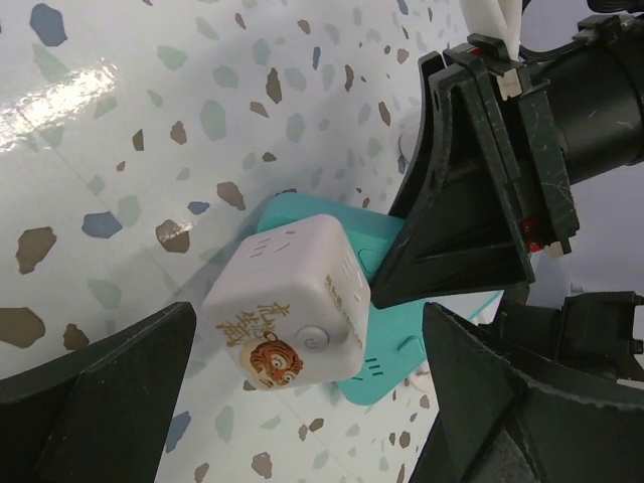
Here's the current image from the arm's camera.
- How far is the teal socket strip located at [387, 364] away from the white cube plug located at [286, 307]? (Unit: millimeters)
- 116 millimeters
- What's the camera depth reading for the spot at [396, 16]? (Unit: millimeters)
- 330 millimeters
- am i right that the teal socket strip located at [387, 364] is further from camera than the white cube plug located at [286, 307]
- yes
